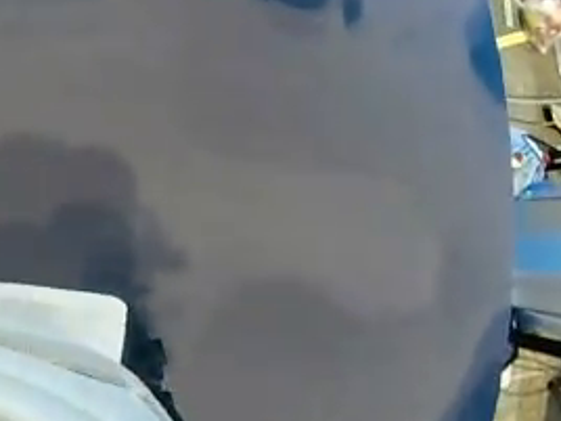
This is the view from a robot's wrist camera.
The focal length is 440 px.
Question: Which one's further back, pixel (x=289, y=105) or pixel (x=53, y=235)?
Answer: Pixel (x=289, y=105).

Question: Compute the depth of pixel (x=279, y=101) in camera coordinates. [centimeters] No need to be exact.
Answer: About 40 centimeters.

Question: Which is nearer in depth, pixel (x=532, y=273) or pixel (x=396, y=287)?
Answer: Pixel (x=396, y=287).

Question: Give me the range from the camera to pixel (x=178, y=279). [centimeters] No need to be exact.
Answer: About 35 centimeters.

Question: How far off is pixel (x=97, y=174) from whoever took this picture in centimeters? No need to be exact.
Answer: About 33 centimeters.

